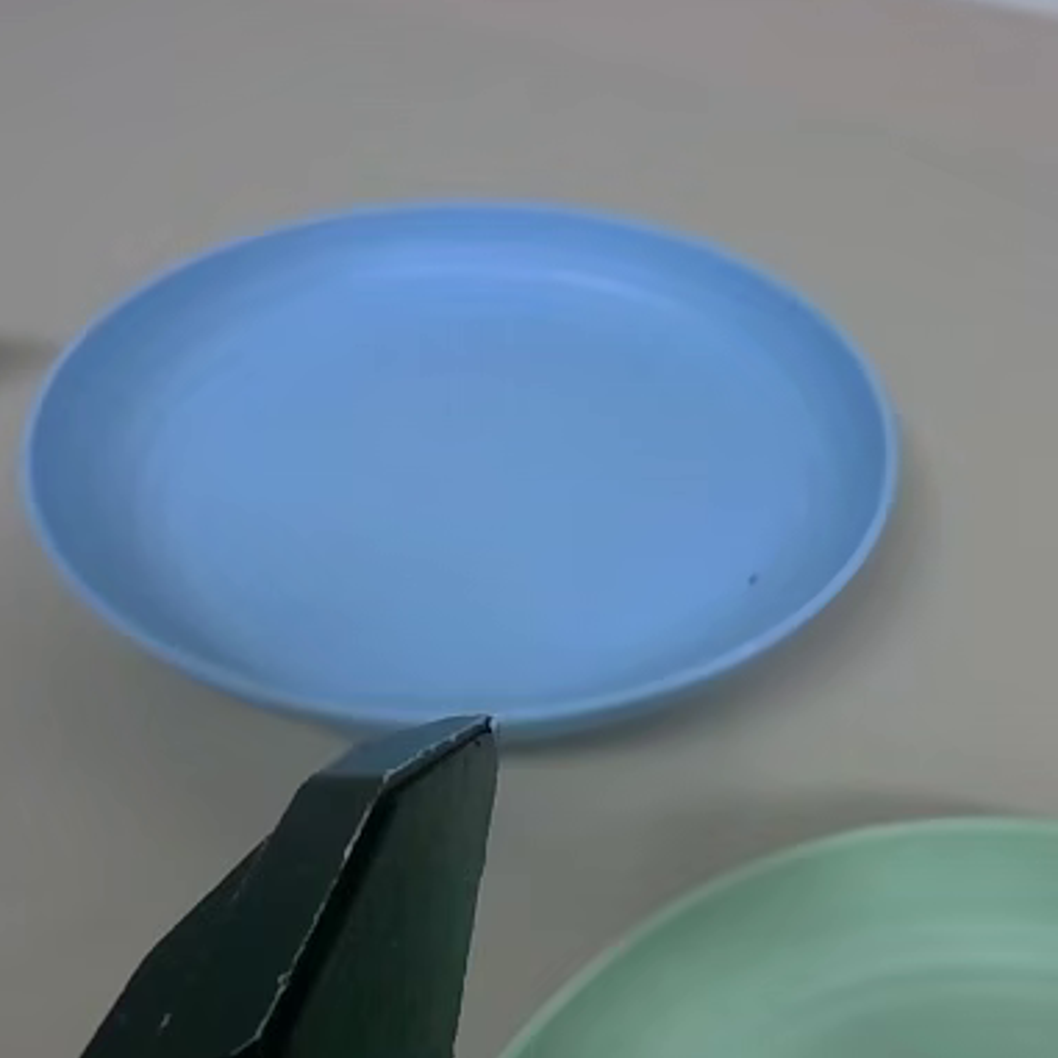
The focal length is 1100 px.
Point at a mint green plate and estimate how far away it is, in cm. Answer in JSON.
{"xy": [895, 1039], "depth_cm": 17.3}
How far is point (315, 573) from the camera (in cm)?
22.8
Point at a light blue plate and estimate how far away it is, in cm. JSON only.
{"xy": [526, 467], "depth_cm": 25.6}
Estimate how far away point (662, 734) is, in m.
0.209
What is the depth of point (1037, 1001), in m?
0.179
